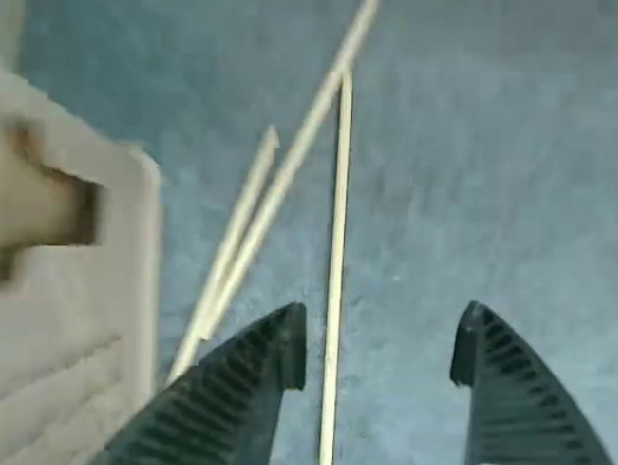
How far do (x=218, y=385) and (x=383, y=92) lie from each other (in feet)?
0.704

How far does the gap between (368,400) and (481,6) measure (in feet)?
0.720

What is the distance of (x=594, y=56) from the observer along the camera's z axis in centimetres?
28.3

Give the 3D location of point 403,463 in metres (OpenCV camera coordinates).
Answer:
(0.044, 0.107, 0.247)

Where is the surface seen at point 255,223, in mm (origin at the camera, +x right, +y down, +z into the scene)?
(-26, -5, 268)

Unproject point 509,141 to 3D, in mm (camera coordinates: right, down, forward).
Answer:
(105, -48, 273)

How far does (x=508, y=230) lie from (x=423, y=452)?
0.115m

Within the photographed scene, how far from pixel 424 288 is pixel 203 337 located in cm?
10.9

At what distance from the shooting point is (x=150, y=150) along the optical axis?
0.277 m

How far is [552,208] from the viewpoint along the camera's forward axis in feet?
0.871

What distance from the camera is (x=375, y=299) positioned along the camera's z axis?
259 mm

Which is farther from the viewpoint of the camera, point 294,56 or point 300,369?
point 294,56

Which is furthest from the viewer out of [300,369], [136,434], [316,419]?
[316,419]

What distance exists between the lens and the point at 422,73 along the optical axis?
283 mm

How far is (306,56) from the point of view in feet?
0.941

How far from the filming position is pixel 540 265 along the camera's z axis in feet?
0.853

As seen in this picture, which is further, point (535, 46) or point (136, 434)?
point (535, 46)

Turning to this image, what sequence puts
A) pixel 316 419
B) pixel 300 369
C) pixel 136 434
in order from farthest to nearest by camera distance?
pixel 316 419
pixel 300 369
pixel 136 434

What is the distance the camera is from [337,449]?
248 mm

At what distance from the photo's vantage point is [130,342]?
0.808 ft

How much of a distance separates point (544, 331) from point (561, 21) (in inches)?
6.73

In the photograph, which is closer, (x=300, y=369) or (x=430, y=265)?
(x=300, y=369)

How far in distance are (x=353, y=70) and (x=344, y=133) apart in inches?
1.43
